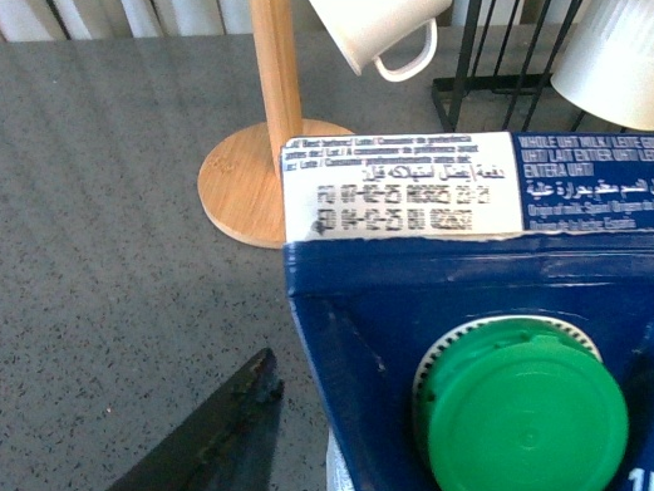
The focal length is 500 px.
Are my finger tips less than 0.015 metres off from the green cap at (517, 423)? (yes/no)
no
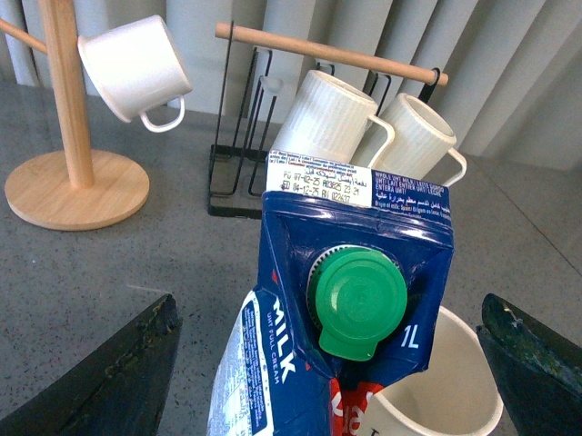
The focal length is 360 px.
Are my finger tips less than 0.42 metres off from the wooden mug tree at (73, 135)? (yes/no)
yes
